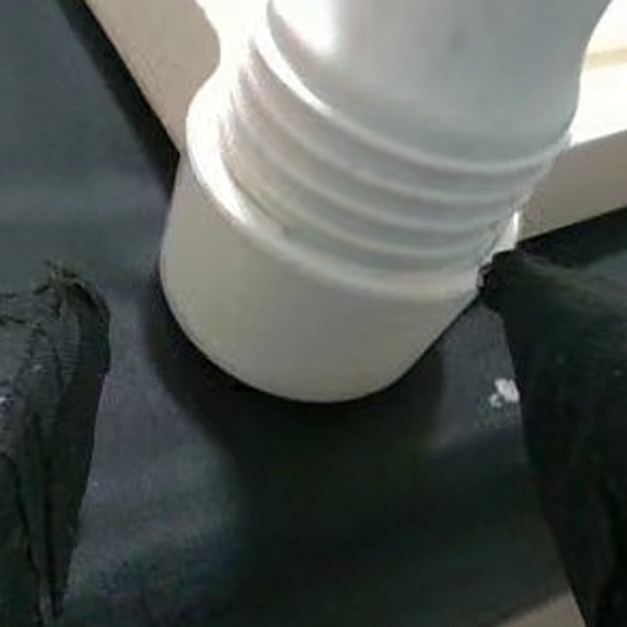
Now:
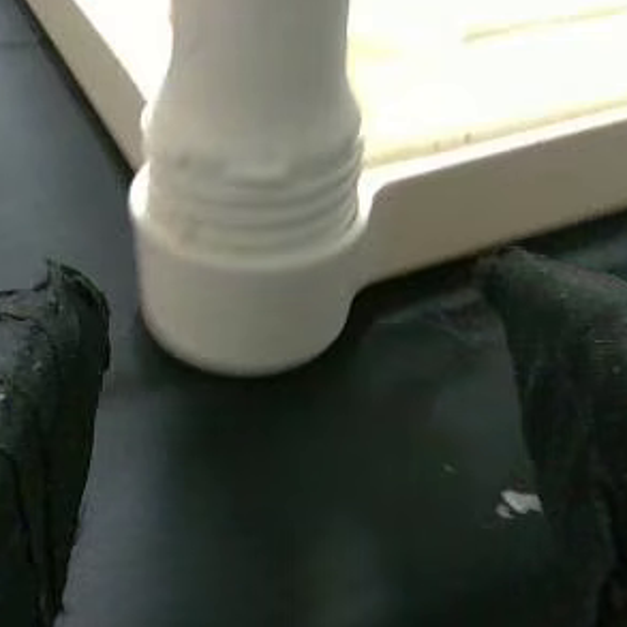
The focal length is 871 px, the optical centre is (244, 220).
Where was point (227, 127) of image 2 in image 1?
moved
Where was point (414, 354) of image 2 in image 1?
hidden
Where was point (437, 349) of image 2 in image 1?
hidden
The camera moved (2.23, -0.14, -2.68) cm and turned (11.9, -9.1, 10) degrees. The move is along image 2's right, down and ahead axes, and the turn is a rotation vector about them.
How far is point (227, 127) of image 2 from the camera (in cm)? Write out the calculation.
Match in image 1: it moved, so can't triangulate
Estimated depth ≈ 16.5 cm
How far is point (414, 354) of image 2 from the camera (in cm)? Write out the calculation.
Match in image 1: hidden, so can't triangulate
Estimated depth ≈ 21.3 cm
